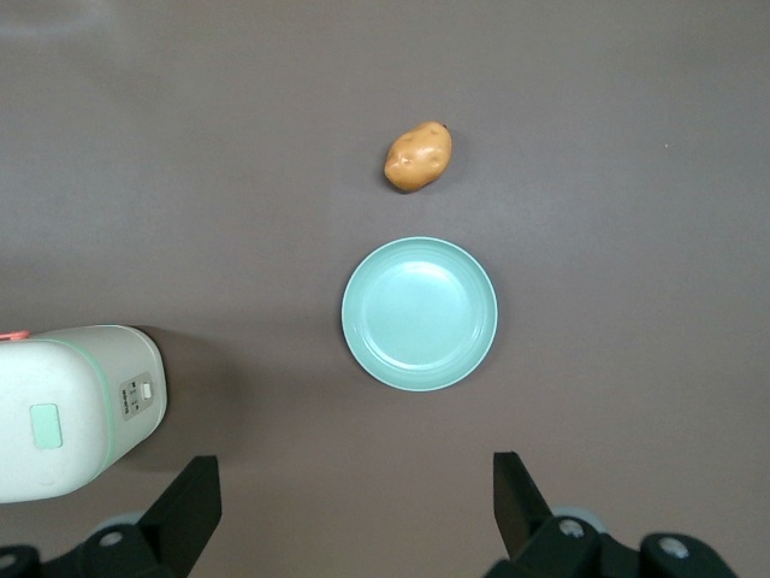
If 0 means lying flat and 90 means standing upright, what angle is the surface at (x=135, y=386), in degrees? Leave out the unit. 88
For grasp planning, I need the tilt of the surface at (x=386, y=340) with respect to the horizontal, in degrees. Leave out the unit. 2
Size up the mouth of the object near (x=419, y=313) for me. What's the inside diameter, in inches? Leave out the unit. 7.2
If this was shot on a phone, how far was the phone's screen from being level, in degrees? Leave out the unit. 4
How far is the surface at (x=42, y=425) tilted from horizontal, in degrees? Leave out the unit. 3
